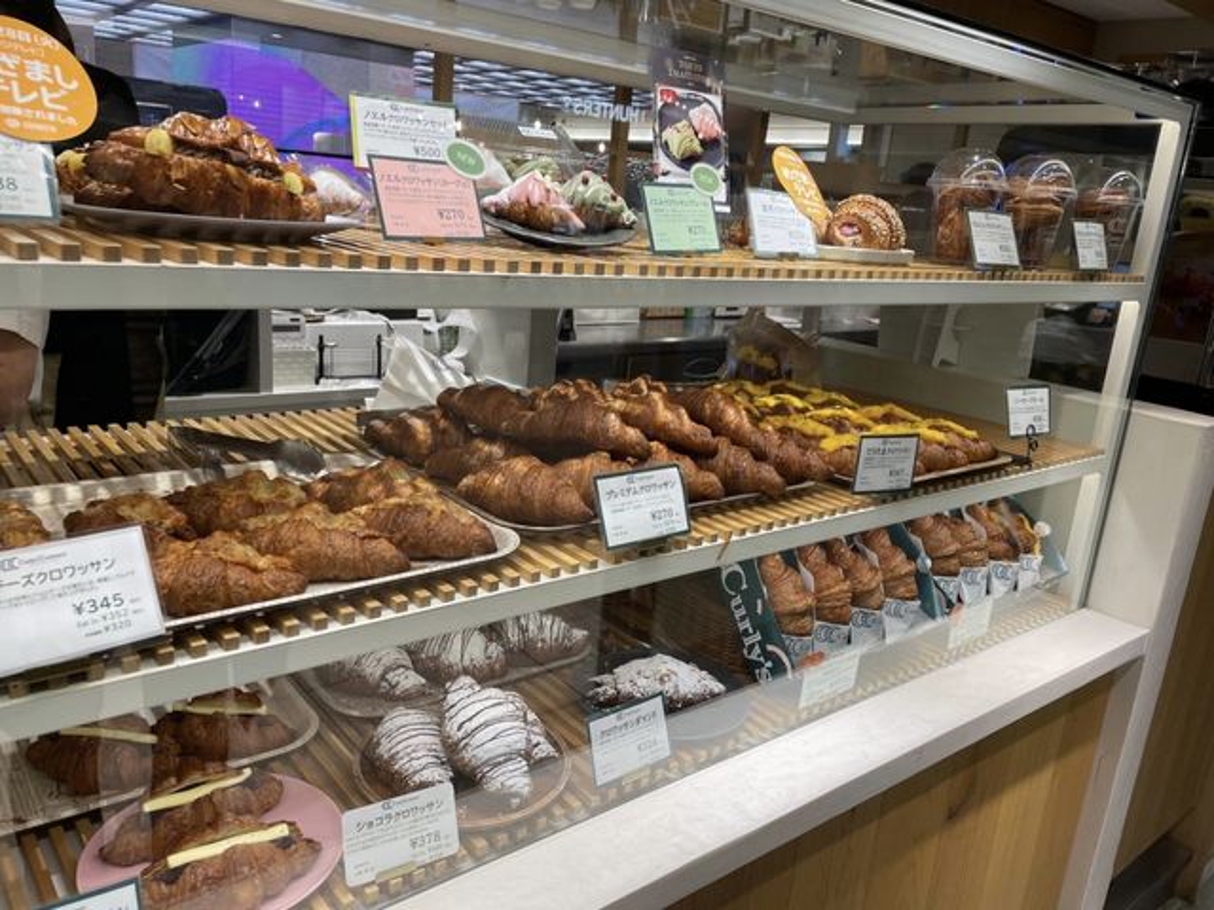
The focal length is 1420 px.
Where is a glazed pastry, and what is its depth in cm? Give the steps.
Pixel: (190, 814)
Edges: (101, 852), (277, 778)
Apparent size = sqrt((277 - 101)**2 + (852 - 778)**2) = 191 px
True size ~ 14.9 cm
Distance = focal length * true size / apparent size = 1420 * 14.9 / 191 = 110.8 cm
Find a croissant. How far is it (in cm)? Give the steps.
Pixel: (325, 545)
Edges: (243, 526), (408, 564)
Apparent size = sqrt((408 - 243)**2 + (564 - 526)**2) = 169 px
True size ~ 13.2 cm
Distance = focal length * true size / apparent size = 1420 * 13.2 / 169 = 110.9 cm
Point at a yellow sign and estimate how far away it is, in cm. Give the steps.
Pixel: (801, 188)
Edges: (778, 148), (826, 232)
Apparent size = sqrt((826 - 778)**2 + (232 - 148)**2) = 97 px
True size ~ 10.6 cm
Distance = focal length * true size / apparent size = 1420 * 10.6 / 97 = 155.2 cm
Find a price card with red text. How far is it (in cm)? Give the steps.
Pixel: (425, 201)
Edges: (372, 175), (484, 228)
Apparent size = sqrt((484 - 372)**2 + (228 - 175)**2) = 124 px
True size ~ 9.5 cm
Distance = focal length * true size / apparent size = 1420 * 9.5 / 124 = 108.8 cm
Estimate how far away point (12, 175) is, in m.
0.913
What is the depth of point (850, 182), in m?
1.672
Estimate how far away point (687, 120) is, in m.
1.376
